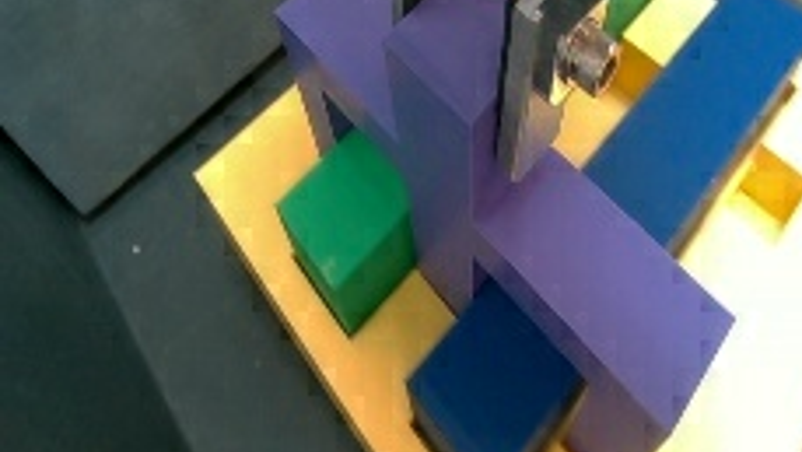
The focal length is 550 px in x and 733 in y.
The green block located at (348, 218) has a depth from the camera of 20 cm.
